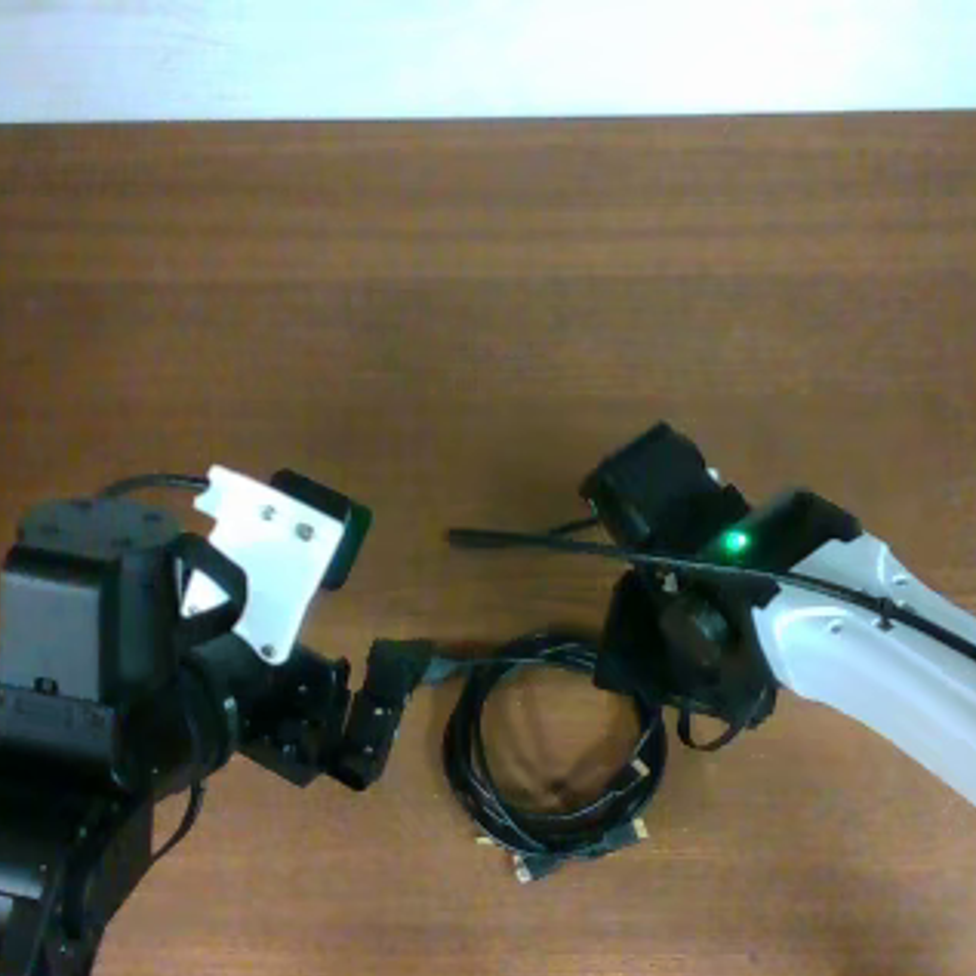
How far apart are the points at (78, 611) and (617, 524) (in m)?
0.307
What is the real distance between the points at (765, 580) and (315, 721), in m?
0.202
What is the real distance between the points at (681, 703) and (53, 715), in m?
0.387
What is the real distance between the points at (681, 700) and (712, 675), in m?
0.050
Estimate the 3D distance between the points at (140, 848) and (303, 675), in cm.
11.9
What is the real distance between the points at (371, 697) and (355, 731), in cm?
1.7
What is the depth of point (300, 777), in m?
0.615
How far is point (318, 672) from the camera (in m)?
0.594
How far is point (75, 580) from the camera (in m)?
0.475
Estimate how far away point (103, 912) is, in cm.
47.4
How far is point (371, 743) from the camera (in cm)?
61.9
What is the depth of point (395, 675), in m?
0.611
